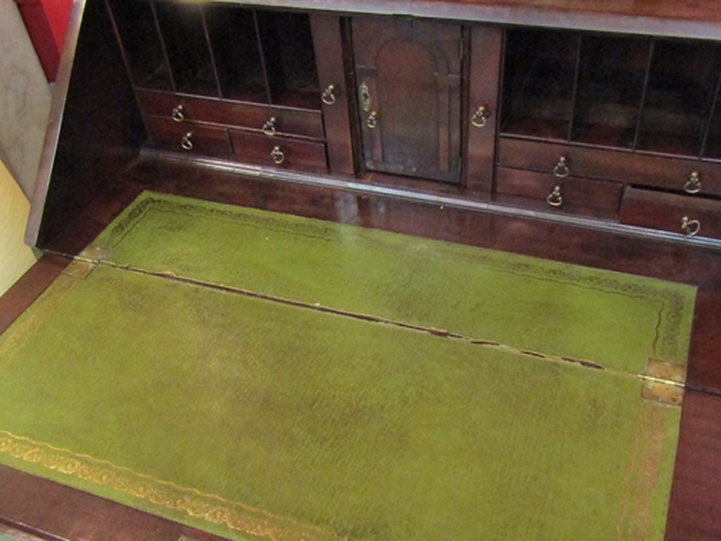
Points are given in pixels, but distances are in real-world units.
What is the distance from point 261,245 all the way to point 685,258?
76 cm

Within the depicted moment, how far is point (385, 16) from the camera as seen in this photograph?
1.22 metres

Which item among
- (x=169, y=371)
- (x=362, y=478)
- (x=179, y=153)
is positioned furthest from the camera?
(x=179, y=153)

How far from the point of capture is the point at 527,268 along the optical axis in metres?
1.27

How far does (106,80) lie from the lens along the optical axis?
4.88 ft

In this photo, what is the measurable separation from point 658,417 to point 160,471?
71 cm

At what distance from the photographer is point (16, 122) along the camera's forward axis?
2.07 metres

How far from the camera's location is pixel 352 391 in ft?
3.61

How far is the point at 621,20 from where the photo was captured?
41.5 inches

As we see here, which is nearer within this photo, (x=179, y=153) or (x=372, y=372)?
(x=372, y=372)

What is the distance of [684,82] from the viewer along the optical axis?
131cm

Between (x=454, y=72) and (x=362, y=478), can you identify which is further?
(x=454, y=72)

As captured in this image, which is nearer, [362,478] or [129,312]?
[362,478]

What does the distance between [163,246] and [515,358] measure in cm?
71

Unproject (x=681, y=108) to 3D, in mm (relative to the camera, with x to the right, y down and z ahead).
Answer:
(559, -281, 1277)

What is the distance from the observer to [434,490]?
960 mm

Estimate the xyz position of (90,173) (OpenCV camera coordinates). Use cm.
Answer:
(-54, -19, 150)

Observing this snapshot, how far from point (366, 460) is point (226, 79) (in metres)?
0.86

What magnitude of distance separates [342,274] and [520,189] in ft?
1.17

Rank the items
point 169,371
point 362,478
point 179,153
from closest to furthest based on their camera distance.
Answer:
point 362,478, point 169,371, point 179,153

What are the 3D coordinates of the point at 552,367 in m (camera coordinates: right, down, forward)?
(0.29, 0.15, 1.10)

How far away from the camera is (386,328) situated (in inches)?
47.0

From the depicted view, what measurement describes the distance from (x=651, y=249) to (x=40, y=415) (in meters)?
1.04
